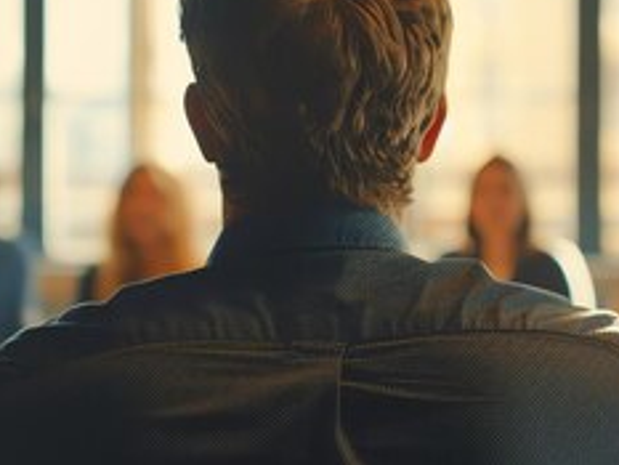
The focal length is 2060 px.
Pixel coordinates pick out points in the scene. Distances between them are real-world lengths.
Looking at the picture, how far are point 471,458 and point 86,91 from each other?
7.67 meters

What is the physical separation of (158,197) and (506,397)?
4.99 meters

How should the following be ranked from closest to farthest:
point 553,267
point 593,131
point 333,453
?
point 333,453
point 553,267
point 593,131

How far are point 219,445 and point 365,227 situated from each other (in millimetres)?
221

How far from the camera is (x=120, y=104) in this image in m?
9.05

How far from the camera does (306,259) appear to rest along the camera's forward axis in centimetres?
157

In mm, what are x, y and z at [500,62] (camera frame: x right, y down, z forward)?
(840, -746, 9046)

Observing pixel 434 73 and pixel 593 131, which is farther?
pixel 593 131

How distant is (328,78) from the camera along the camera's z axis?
155 cm

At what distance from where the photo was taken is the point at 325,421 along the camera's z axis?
148 centimetres

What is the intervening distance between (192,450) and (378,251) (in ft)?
0.73

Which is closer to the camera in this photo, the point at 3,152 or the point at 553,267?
the point at 553,267

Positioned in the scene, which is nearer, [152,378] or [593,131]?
[152,378]

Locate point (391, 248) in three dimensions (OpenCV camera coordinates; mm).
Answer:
(64, 12, 1596)

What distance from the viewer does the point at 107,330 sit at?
151cm

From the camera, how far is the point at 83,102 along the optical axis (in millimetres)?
9022

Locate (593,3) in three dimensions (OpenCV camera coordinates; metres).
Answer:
(1.22, -0.98, 8.86)

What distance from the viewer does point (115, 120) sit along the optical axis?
9053 mm

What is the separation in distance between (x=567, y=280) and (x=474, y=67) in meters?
6.70

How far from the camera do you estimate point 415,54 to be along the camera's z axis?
1565mm

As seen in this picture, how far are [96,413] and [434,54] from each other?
0.38m

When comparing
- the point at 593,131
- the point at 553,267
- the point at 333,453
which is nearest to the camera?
the point at 333,453

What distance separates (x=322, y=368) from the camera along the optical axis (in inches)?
58.7
